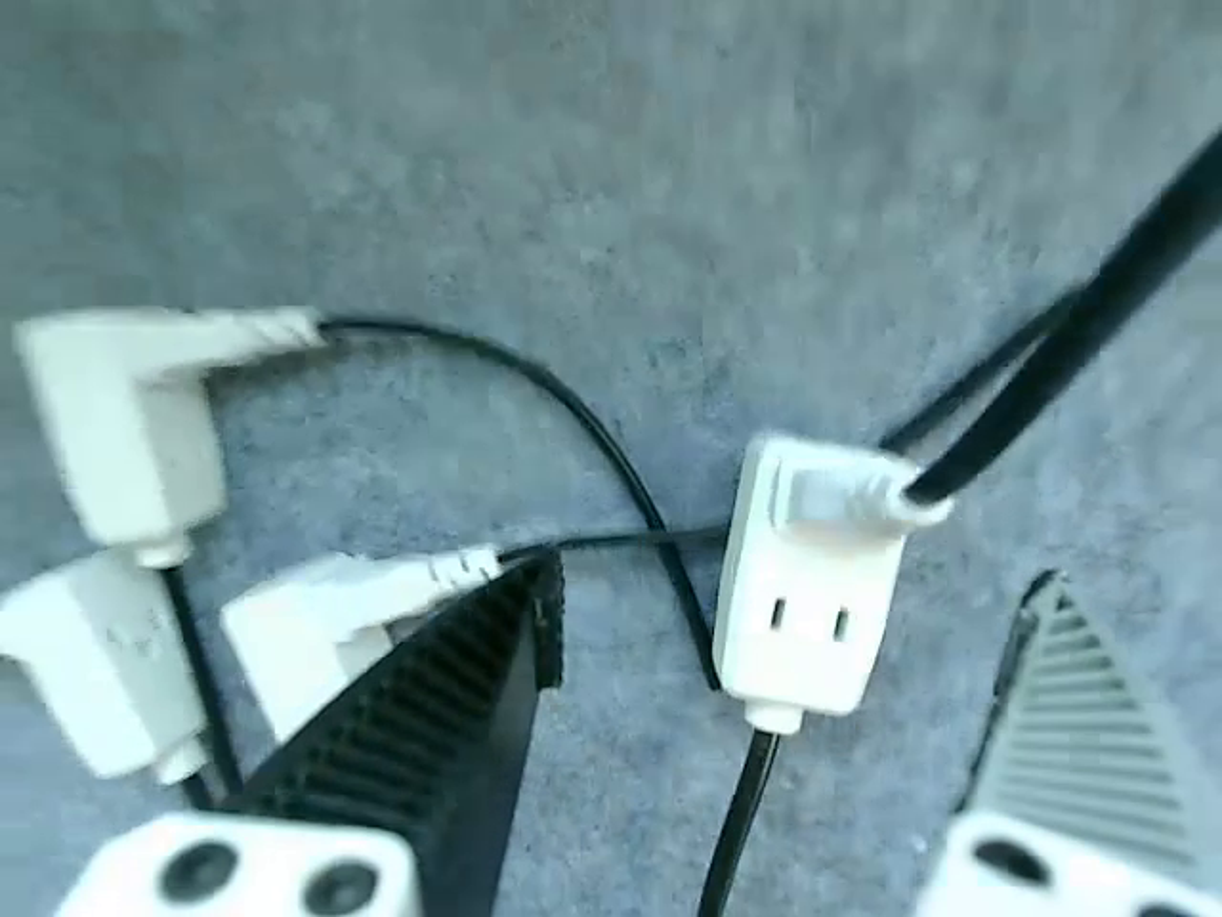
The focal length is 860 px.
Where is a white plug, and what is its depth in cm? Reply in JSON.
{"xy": [821, 526], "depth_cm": 15.1}
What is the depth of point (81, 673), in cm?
19.2
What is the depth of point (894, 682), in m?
0.18
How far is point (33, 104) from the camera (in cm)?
19.7
